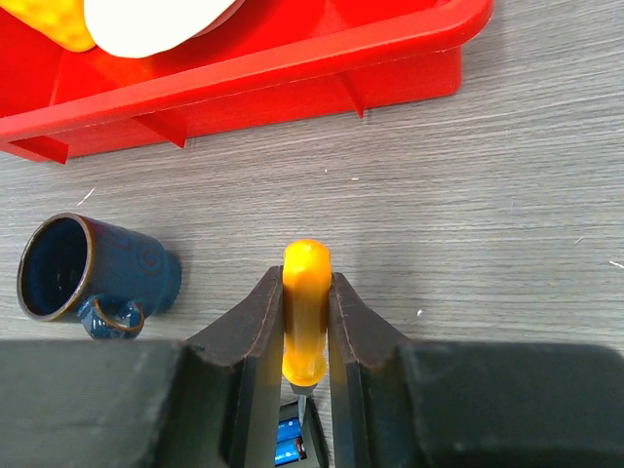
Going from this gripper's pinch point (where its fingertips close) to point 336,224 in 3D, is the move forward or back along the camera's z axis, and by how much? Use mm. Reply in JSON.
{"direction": "forward", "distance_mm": 91}

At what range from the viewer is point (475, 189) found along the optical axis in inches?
8.36

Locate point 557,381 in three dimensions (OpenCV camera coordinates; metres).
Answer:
(0.021, 0.013, 0.032)

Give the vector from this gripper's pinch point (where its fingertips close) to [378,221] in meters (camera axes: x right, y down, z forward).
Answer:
(0.042, -0.025, 0.081)

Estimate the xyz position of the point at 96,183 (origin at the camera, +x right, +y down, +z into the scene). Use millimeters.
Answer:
(-197, -45, 344)

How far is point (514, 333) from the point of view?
188 mm

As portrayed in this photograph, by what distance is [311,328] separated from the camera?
0.433 feet

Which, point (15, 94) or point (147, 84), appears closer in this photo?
point (147, 84)

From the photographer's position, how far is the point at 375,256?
0.226 meters

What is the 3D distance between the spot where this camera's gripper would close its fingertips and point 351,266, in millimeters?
85

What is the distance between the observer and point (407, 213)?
0.225 metres

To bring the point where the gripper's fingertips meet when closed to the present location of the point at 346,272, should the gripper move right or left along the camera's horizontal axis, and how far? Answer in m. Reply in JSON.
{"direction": "right", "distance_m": 0.023}

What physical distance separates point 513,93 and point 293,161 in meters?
0.140

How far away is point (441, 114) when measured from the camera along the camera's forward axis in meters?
0.230

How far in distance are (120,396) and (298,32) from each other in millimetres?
305

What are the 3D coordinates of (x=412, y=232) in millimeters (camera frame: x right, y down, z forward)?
(57, -1, 220)

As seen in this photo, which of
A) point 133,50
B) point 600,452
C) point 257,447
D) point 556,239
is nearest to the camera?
point 600,452

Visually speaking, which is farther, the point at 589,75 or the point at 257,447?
the point at 589,75

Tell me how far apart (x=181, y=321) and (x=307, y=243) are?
181mm

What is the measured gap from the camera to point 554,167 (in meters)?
0.199

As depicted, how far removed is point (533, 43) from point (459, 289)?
149 mm

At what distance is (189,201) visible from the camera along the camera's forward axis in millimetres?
294

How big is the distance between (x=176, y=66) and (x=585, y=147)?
1.026ft

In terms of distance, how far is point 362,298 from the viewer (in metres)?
0.223

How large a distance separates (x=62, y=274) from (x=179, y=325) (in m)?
0.083

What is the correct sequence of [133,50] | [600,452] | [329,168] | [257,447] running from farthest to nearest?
[133,50]
[329,168]
[257,447]
[600,452]
